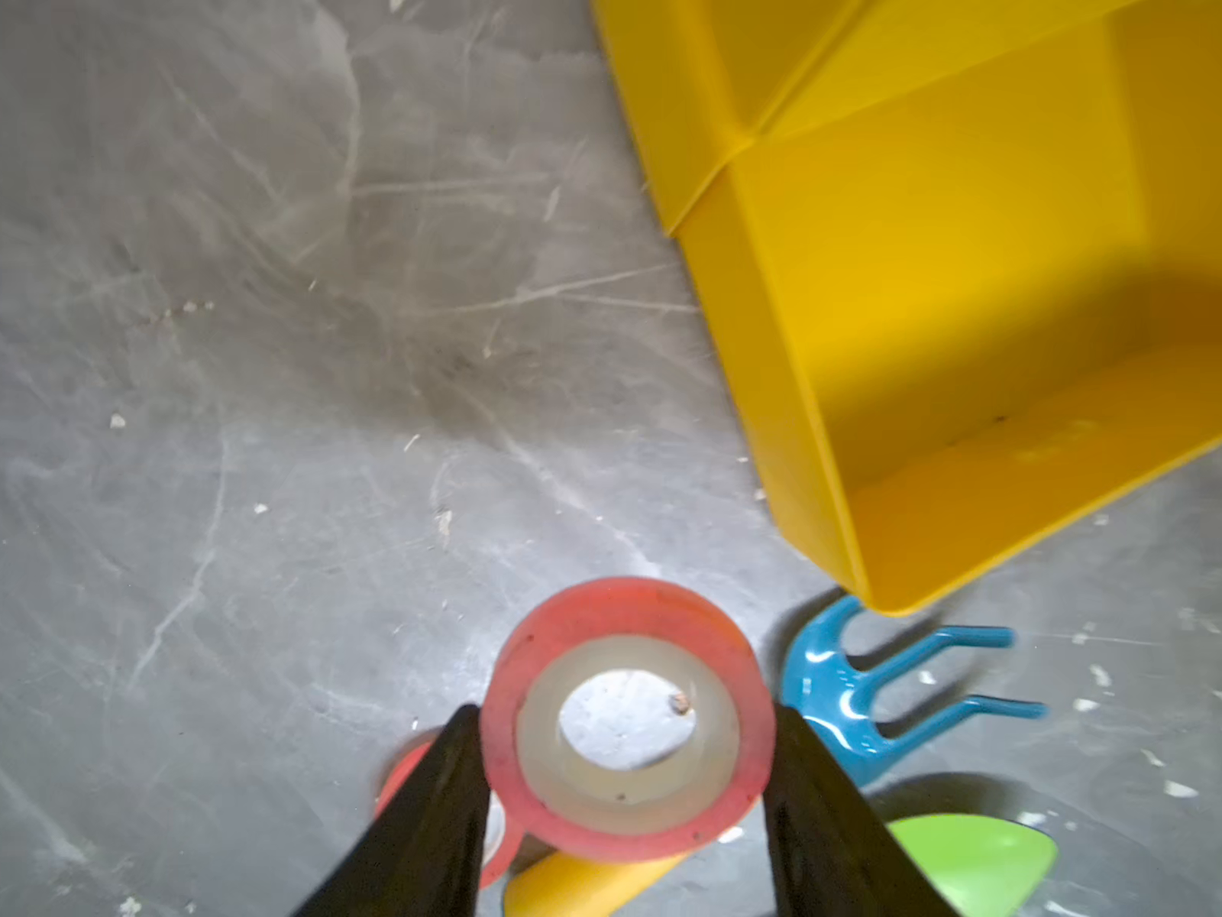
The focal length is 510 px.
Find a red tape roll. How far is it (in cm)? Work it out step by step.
Pixel: (615, 816)
Opposite edges: (481, 719), (774, 719)
Apparent size = 774 - 481 = 293 px
Actual size ≈ 5.0 cm
Distance = focal length × actual size / apparent size = 510 × 5.0 / 293 = 8.7 cm
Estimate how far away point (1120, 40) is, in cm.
19.3
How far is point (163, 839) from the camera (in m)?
0.18
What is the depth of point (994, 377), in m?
0.20
